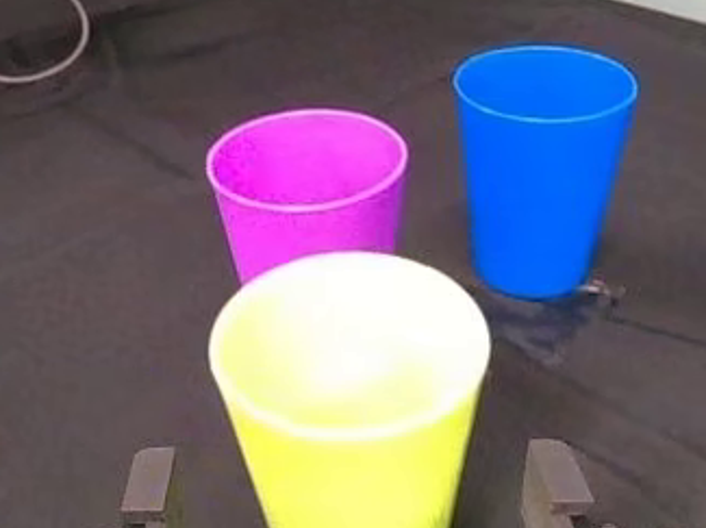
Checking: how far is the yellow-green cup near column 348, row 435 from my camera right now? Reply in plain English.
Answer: It's 169 millimetres away.
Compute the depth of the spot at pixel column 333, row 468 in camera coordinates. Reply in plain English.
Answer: Depth: 176 millimetres.
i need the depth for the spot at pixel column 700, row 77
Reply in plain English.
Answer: The camera is 488 millimetres from the spot at pixel column 700, row 77.
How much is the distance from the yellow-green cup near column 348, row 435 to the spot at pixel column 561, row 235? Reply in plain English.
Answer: It's about 171 millimetres.
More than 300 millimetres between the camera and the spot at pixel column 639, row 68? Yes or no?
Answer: Yes.
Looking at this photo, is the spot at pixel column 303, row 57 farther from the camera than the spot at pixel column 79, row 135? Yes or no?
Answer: Yes.
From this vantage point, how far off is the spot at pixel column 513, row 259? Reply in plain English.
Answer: Its depth is about 326 millimetres.
